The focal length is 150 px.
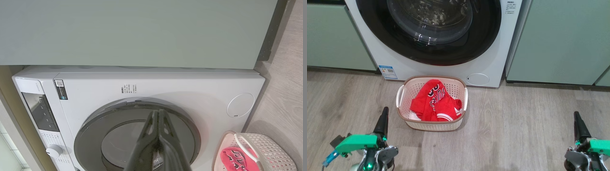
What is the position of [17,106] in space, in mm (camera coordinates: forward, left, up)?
(522, 470, -74)

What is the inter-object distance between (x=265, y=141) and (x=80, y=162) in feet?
2.25

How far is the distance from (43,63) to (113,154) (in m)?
0.43

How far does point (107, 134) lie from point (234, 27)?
54.8cm

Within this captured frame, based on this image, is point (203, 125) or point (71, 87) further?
point (203, 125)

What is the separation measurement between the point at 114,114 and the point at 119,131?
10.3 cm

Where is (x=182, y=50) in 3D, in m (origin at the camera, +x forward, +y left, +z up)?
(0.464, -0.095, 0.105)

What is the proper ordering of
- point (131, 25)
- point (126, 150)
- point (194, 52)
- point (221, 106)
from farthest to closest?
1. point (126, 150)
2. point (221, 106)
3. point (194, 52)
4. point (131, 25)

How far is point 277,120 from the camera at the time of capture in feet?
1.62

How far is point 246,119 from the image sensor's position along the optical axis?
1.995 feet

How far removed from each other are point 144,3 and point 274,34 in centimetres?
45.0

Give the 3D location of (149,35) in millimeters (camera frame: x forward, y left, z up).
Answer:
(440, 4, 138)

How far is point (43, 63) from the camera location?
1.458 feet

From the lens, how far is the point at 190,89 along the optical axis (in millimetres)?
507

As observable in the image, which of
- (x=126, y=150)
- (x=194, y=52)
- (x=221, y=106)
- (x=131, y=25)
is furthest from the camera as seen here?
(x=126, y=150)

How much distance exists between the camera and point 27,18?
1.293 ft

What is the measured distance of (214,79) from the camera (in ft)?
1.65

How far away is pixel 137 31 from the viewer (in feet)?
1.42

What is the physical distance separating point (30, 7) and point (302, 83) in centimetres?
77.6

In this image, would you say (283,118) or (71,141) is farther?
(71,141)

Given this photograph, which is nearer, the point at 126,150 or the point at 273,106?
the point at 273,106

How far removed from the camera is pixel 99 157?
586 mm

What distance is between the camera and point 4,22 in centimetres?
39.1
